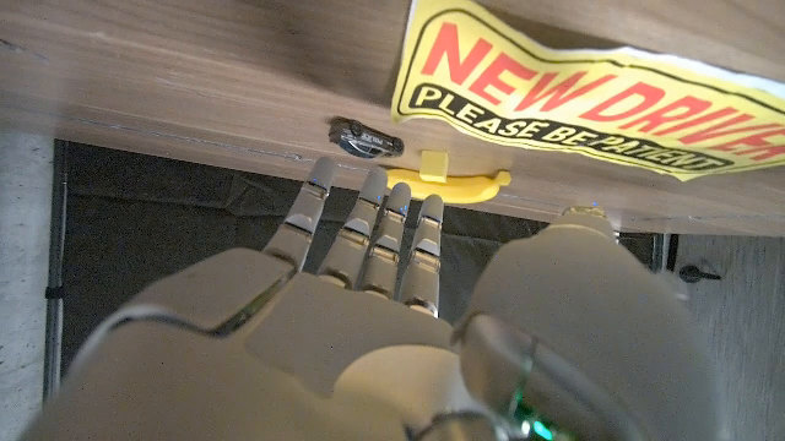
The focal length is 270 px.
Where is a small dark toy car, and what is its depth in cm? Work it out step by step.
Pixel: (366, 135)
Endpoints: (330, 127), (398, 156)
Apparent span = sqrt((398 - 330)^2 + (156 - 127)^2) = 74 px
Real span: about 6.8 cm
Distance from the camera = focal length * real span / apparent span = 270 * 6.8 / 74 = 24.8 cm
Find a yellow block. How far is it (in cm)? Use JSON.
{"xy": [432, 165], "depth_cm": 29.1}
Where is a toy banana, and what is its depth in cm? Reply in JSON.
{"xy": [476, 185], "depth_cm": 35.8}
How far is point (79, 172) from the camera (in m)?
0.628
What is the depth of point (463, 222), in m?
0.728
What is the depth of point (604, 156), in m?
0.234
